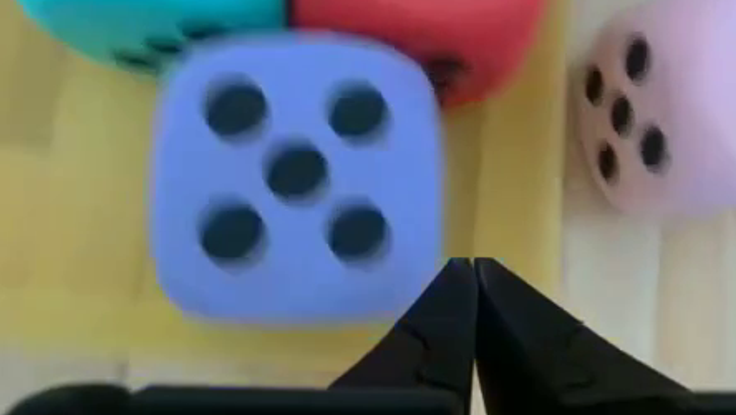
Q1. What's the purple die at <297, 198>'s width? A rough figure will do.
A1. 77 mm

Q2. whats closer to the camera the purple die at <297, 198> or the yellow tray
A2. the purple die

